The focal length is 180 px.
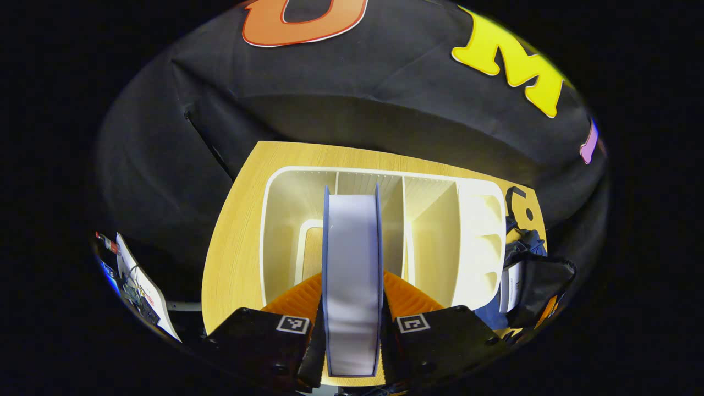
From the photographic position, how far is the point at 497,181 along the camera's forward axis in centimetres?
46.4

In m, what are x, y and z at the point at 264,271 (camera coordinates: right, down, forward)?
(-0.098, 0.090, 0.164)

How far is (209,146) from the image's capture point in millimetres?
441

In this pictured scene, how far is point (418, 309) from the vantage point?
0.253ft

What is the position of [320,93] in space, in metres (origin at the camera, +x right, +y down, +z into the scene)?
(-0.066, -0.260, 0.303)

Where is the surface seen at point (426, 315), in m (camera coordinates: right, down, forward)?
(0.038, 0.065, 0.063)

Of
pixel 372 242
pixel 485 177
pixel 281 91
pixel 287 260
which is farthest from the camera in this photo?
pixel 485 177

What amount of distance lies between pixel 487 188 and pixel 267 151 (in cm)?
52.6

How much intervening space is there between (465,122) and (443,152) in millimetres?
127

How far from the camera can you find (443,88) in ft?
0.806

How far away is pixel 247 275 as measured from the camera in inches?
11.41

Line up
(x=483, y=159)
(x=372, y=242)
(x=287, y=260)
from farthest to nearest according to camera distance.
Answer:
(x=483, y=159), (x=287, y=260), (x=372, y=242)

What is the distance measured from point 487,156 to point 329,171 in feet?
1.529

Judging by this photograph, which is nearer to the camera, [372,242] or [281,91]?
[372,242]

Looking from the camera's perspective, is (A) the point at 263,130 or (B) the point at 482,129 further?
(A) the point at 263,130

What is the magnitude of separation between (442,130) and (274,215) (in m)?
0.401

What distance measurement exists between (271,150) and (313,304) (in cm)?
47.2

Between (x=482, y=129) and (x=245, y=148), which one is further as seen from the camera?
(x=245, y=148)

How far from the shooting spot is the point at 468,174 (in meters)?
0.458

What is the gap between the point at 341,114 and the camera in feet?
1.163

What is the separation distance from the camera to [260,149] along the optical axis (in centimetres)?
44.5

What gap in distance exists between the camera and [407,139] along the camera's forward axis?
0.399m

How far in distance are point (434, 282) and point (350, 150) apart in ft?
1.323
